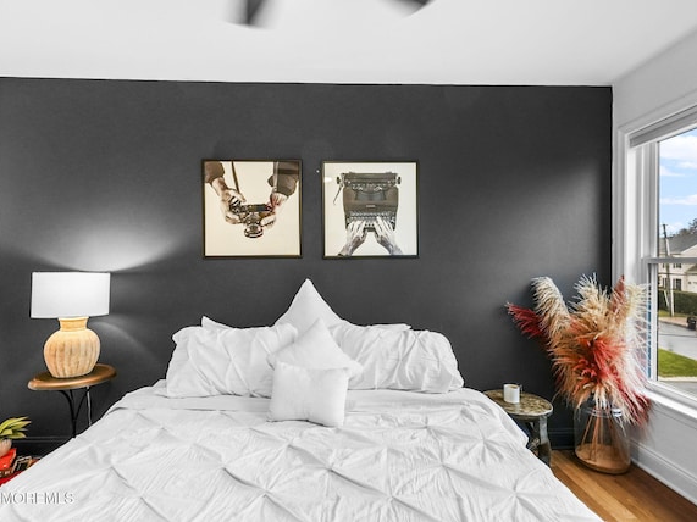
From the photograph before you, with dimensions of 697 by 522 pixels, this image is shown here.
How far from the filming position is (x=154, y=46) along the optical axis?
8.51 feet

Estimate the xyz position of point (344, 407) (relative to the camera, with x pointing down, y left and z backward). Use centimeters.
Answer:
(75, 2, -222)

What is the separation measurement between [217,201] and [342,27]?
4.61ft

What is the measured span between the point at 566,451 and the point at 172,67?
381 cm

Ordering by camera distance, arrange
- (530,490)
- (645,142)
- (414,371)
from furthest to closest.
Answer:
(645,142)
(414,371)
(530,490)

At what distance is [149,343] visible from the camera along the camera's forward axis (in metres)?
3.05

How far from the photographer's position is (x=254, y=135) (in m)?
3.10

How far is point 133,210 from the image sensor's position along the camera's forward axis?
3.04 meters

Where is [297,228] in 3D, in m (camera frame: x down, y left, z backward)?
(-0.23, 0.37, -3.10)

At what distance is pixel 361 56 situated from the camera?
9.06 ft

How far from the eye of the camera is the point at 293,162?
3091 mm

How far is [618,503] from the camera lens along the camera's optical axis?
2465 millimetres

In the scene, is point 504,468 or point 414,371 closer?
point 504,468

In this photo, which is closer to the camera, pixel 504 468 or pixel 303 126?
pixel 504 468

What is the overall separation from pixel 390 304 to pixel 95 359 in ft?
6.44

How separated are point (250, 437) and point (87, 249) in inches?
77.2

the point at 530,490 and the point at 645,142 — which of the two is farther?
the point at 645,142

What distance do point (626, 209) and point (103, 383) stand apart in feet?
12.7

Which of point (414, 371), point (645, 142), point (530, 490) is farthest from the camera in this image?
point (645, 142)

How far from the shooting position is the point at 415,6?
1.78 metres

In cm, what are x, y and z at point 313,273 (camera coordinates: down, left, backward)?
(9, 25, -312)

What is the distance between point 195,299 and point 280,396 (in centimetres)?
126

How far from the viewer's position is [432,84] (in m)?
3.17
